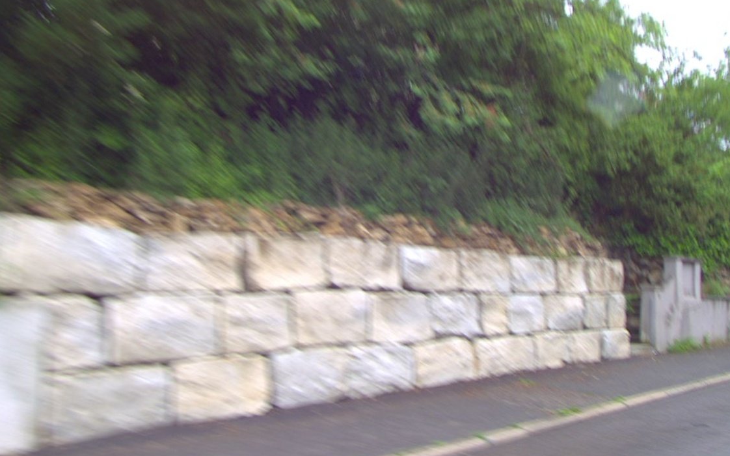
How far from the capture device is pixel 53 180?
7.34 metres

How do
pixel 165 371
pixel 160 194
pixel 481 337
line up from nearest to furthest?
pixel 165 371, pixel 160 194, pixel 481 337

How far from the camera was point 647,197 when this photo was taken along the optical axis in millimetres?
17209

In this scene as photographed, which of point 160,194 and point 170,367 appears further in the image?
point 160,194

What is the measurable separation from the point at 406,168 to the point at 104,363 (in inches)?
232

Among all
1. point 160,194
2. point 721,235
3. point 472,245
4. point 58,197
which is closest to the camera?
point 58,197

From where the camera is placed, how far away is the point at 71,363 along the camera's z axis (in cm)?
594

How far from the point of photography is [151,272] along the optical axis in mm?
6719

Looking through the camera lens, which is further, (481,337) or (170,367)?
(481,337)

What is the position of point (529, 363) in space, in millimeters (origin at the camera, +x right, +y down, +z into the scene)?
(2783, 2225, 10909)

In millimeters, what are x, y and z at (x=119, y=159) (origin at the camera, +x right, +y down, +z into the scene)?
(-3323, -884, 8705)

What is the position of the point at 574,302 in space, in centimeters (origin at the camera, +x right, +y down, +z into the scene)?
(391, 136, 1215)

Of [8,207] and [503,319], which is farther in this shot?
[503,319]

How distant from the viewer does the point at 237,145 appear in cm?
921

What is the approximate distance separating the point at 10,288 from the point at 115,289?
987 mm

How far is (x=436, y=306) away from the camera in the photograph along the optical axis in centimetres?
964

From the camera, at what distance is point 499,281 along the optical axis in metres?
10.9

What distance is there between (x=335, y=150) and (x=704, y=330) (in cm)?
1111

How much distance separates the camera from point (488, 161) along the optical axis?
1211 cm

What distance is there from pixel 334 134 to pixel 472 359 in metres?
3.98

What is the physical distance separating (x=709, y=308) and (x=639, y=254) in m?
2.13

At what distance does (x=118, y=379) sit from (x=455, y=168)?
23.6 feet

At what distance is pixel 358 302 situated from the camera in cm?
861
